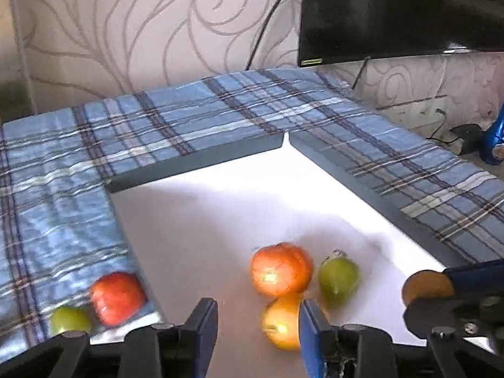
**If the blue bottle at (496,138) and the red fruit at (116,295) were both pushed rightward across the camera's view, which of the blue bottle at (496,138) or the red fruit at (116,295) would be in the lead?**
the blue bottle

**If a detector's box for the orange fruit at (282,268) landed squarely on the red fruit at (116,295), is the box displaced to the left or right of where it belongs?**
left

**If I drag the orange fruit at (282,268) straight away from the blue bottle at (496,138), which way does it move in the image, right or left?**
left

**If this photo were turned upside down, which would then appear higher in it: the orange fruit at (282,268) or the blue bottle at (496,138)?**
the orange fruit

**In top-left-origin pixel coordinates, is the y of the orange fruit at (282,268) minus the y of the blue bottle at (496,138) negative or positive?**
positive

